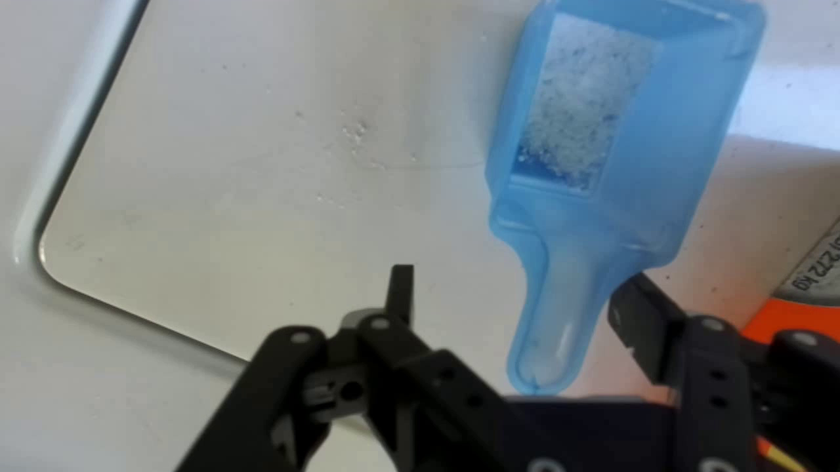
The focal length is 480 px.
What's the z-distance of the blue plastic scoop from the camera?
The range from the camera to the blue plastic scoop is 0.179m.
